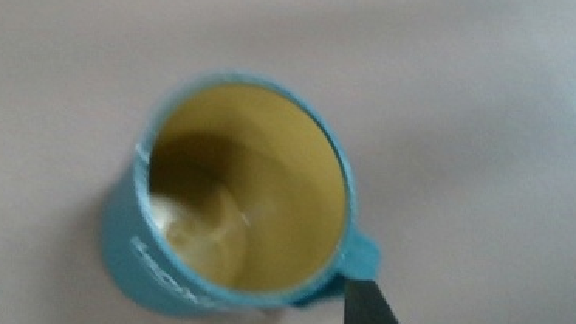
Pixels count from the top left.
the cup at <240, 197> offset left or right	right: 0.027 m
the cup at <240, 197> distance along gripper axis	0.135 m
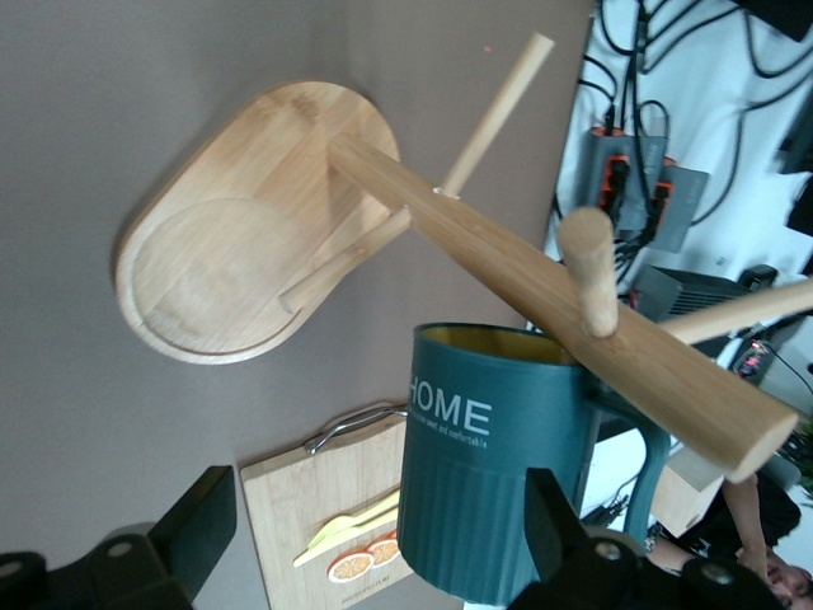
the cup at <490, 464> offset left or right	right: 0.039 m
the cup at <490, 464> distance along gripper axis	0.014 m
